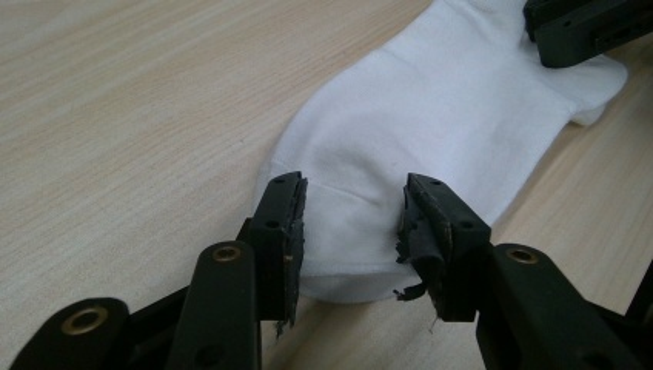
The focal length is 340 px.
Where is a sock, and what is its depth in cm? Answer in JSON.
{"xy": [431, 125], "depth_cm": 13.1}
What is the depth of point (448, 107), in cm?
13.9
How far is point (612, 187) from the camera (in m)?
0.147
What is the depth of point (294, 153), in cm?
11.1
